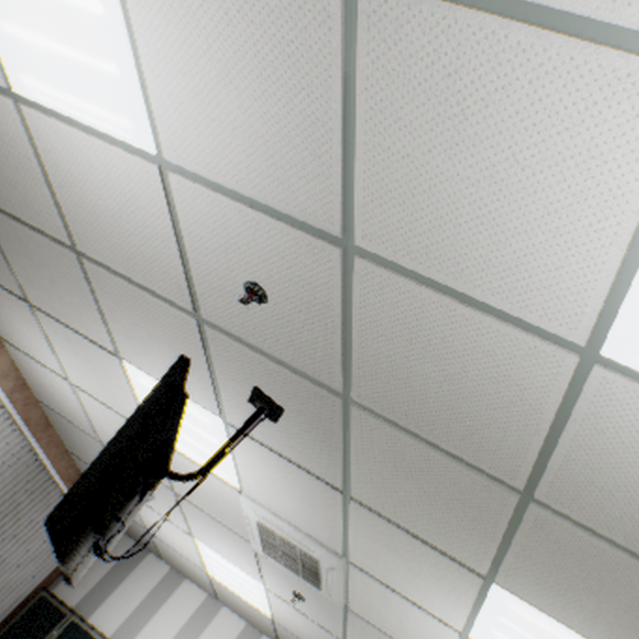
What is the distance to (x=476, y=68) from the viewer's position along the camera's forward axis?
1.59m

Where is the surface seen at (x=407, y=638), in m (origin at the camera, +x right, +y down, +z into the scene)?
(0.74, 2.57, 4.82)

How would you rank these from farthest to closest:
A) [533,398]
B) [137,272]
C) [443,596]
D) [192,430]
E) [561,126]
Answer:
[192,430]
[443,596]
[137,272]
[533,398]
[561,126]

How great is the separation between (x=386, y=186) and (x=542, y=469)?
140 cm

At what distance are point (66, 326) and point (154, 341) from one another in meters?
1.20

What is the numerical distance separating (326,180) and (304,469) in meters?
2.31

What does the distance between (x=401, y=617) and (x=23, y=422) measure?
14.6 feet

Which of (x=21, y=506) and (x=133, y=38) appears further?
(x=21, y=506)

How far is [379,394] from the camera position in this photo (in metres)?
2.88

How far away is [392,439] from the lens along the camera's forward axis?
3061mm

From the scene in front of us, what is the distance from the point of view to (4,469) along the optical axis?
6.87 m

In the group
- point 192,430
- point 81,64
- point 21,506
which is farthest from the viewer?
point 21,506

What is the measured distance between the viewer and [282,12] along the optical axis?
1.89 meters

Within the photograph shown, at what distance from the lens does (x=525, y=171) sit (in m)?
1.68

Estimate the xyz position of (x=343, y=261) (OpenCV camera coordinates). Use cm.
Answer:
(12, -24, 246)

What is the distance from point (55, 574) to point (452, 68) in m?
8.88

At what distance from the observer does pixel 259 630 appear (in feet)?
26.0

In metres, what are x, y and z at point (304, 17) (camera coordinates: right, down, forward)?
(-0.03, -0.92, 1.85)

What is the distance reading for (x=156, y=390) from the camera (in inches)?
110

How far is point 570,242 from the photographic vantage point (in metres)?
1.73

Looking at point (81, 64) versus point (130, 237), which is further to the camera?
point (130, 237)

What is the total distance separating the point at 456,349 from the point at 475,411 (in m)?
0.34

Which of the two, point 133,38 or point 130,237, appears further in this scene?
point 130,237
